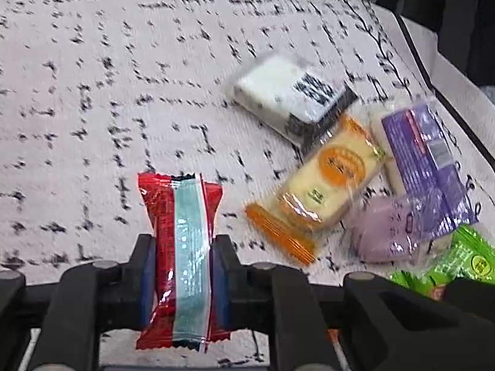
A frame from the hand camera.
Operator: Would it be wrong to deny that the black-and-white packet at (288, 93) is to the left of the red snack packet at (181, 254), from the camera's perspective?
A) no B) yes
Robot: A
Operator: Suppose an object were set at the exact midpoint of the black-and-white packet at (288, 93) and the red snack packet at (181, 254). Would it show up left of the black-and-white packet at (288, 93) in the image?
A) yes B) no
Robot: A
Operator: With only the camera's flash lighting them and equally reflective surfaces, which should I tell someone will look dimmer, the red snack packet at (181, 254) or the black-and-white packet at (288, 93)?
A) the red snack packet B) the black-and-white packet
Robot: B
